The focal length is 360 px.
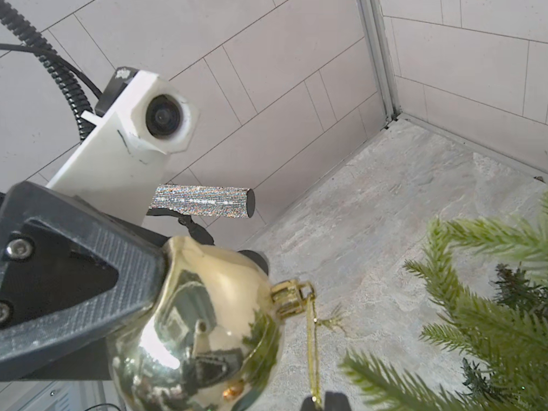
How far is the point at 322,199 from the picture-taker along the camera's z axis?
734 millimetres

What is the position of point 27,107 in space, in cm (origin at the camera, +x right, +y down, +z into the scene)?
(-34.2, -12.9, 56.3)

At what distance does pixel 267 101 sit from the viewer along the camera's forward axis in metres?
0.702

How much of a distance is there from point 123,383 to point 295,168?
690 millimetres

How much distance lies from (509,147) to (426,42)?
8.85 inches

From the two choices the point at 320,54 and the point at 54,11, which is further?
the point at 320,54

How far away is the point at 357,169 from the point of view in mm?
736

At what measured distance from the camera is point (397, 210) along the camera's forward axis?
63.4 cm

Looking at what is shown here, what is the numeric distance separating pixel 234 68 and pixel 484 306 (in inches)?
23.44

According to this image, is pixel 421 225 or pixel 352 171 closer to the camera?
pixel 421 225

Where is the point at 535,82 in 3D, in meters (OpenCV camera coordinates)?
(0.376, -0.164, 0.474)

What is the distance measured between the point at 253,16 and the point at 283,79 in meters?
0.116

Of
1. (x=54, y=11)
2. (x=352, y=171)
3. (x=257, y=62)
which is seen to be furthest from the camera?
(x=352, y=171)

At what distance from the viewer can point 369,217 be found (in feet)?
2.142

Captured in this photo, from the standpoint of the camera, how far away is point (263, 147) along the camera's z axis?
0.743 meters

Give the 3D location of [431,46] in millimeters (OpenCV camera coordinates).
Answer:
(278, -260, 606)

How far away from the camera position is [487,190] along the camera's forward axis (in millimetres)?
575

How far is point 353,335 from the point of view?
528 millimetres

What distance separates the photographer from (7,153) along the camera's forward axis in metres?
0.578

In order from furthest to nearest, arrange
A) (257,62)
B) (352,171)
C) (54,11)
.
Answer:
1. (352,171)
2. (257,62)
3. (54,11)

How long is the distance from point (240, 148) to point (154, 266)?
60.6 cm

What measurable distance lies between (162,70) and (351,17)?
1.197 feet
